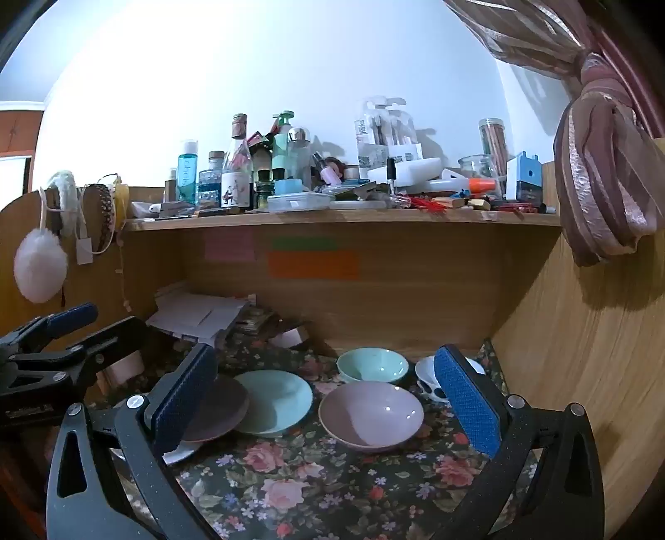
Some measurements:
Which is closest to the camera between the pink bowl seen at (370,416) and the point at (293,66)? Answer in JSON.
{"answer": "pink bowl seen at (370,416)"}
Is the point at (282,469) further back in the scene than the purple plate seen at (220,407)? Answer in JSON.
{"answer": false}
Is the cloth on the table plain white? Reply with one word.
No
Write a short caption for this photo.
Pastel dishes below a cluttered shelf
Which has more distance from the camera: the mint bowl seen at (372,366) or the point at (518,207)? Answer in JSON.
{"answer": "mint bowl seen at (372,366)"}
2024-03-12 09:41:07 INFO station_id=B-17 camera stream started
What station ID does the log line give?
The log line gives the station ID as B-17.
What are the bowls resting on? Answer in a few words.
A dark floral cloth
